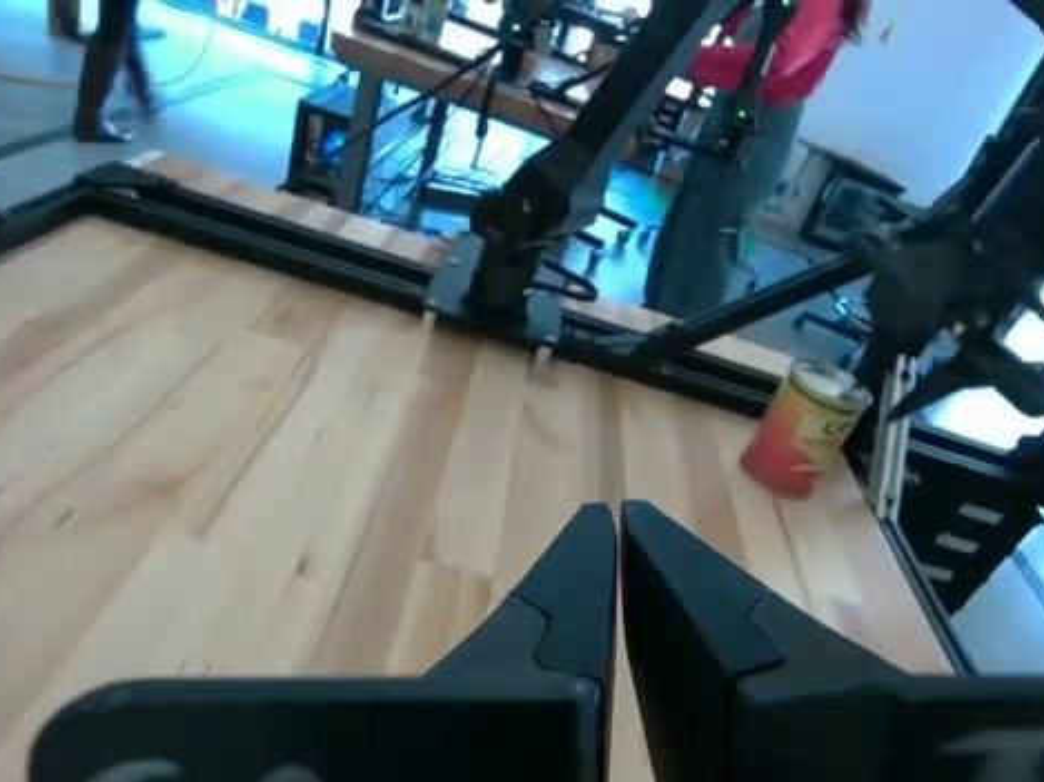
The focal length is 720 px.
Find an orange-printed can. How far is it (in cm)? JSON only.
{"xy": [820, 402], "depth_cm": 55.6}
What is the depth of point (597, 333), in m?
0.713
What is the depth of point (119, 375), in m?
0.462
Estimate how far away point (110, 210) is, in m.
0.623
